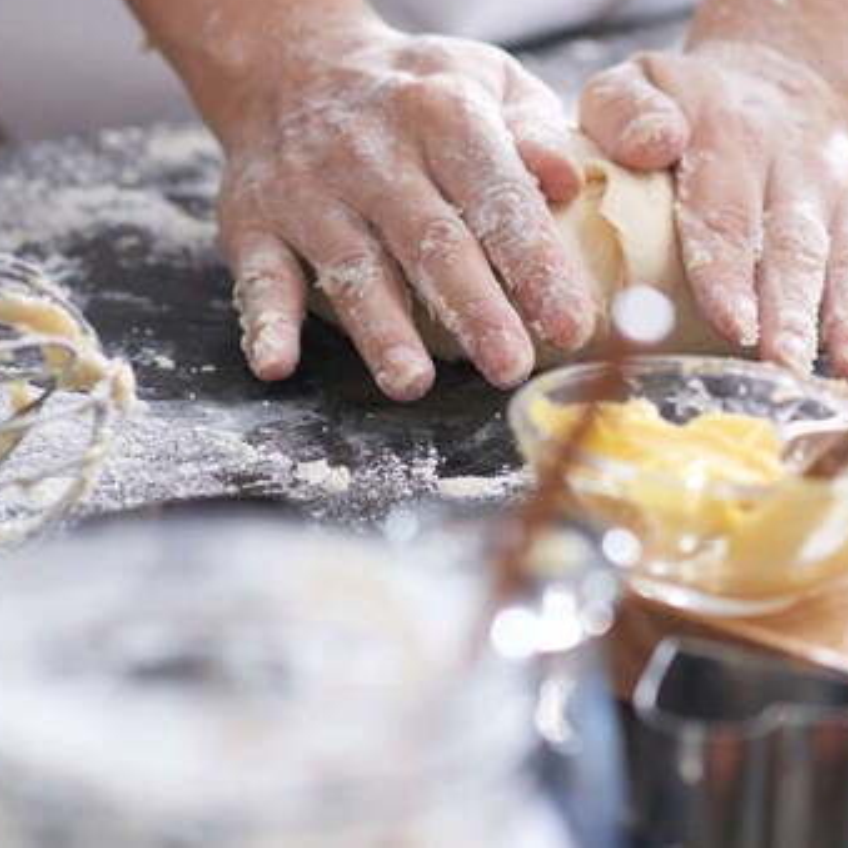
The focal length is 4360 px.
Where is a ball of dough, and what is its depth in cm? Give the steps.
Position in the image: (606, 258)
Endpoints: (331, 318), (671, 233)
Span in pixels = √((671 - 331)² + (318 - 233)²) = 350 px
Actual span ≈ 10.9 cm
Depth = focal length × actual span / span in pixels = 4360 × 10.9 / 350 = 135.8 cm
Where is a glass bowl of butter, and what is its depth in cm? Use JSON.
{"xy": [739, 474], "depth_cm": 106.8}
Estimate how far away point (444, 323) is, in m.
1.298
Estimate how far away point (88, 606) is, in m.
0.792
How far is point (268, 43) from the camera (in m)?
1.414
